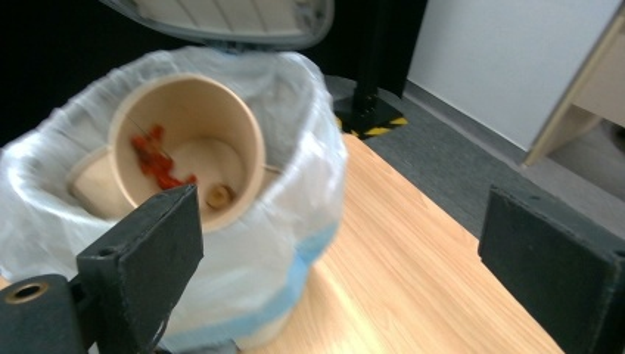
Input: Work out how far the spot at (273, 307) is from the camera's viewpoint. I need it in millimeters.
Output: Approx. 224 millimeters.
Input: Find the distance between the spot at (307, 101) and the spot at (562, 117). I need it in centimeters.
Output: Approx. 138.9 centimeters.
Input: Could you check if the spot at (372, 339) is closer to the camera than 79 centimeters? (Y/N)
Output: Y.
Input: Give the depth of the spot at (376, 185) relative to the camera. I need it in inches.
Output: Approx. 20.4 inches.
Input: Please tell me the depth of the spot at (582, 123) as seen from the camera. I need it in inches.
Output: Approx. 56.3 inches.
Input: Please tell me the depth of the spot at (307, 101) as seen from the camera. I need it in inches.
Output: Approx. 10.5 inches.
